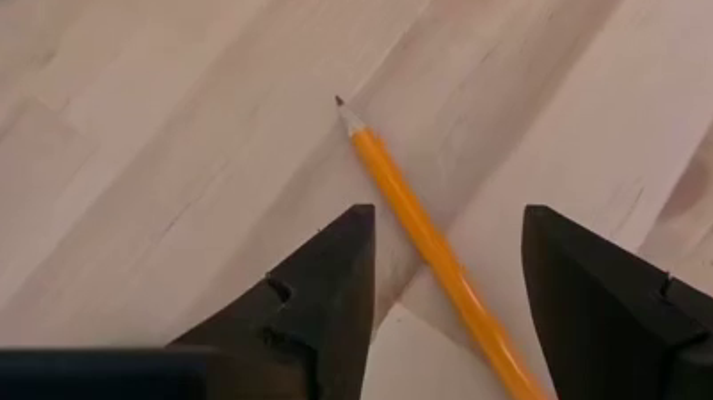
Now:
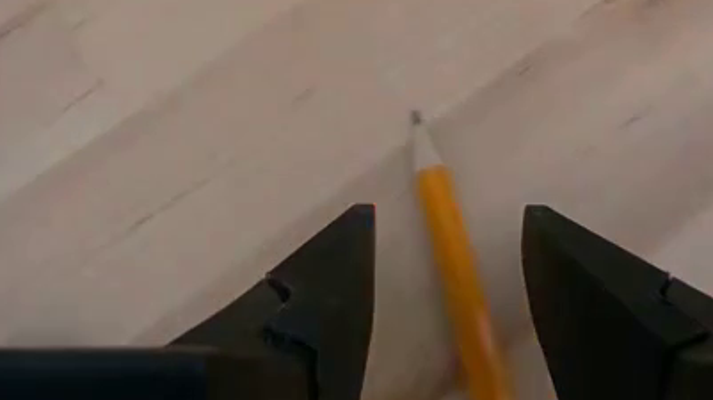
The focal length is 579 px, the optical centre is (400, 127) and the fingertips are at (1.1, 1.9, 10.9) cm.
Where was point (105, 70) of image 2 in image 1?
[96, 136]
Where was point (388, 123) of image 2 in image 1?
[320, 111]
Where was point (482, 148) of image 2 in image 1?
[392, 109]
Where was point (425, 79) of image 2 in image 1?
[338, 71]
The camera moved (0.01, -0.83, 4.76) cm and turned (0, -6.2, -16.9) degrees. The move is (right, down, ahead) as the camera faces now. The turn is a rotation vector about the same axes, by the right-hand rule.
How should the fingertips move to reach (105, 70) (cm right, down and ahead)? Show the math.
Same point in image 1: (96, 136)
Lens distortion: small
Corrected for the turn = (96, 136) rotated by (0, 6.2, 16.9) degrees = (181, 60)
Shift in x = 181 - 105 = 76 px
Pixels from centre = 181 - 400 = -219 px
Depth = (focal length × move right - pixels from centre × move ahead) / shift = (579 × 0.01 - (-219) × 4.76) / 76 = (5.79 - (-1042.44)) / 76 = 1048.23 / 76 = 13.8 cm
Right of the camera = (x - centre x) × depth / focal length = (105 - 400) × 13.8 / 579 = -7.0 cm
Down from the camera = (y - centre y) × depth / focal length = (70 - 127) × 13.8 / 579 = -1.4 cm
From the fingertips = (right, down, depth) - fingertips = (-7.0, -1.4, 13.8) - (1.1, 1.9, 10.9) = (-8.1, -3.3, 2.9) cm
Would closing now pinch that exact spot? no
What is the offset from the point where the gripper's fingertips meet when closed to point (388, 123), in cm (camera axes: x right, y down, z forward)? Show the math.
Same point in image 1: (320, 111)
Lens distortion: small
Corrected for the turn = (320, 111) rotated by (0, 6.2, 16.9) degrees = (390, 98)
Shift in y = 98 - 123 = -25 px
Pixels from centre = 98 - 127 = -29 px
Depth = (focal length × move down - pixels from centre × move ahead) / shift = (579 × (-0.83) - (-29) × 4.76) / (-25) = (-480.57 - (-138.04)) / (-25) = -342.53 / (-25) = 13.7 cm
Right of the camera = (x - centre x) × depth / focal length = (388 - 400) × 13.7 / 579 = -0.3 cm
Down from the camera = (y - centre y) × depth / focal length = (123 - 127) × 13.7 / 579 = -0.1 cm
From the fingertips = (right, down, depth) - fingertips = (-0.3, -0.1, 13.7) - (1.1, 1.9, 10.9) = (-1.4, -2.0, 2.8) cm
Would closing now pinch that exact spot? no
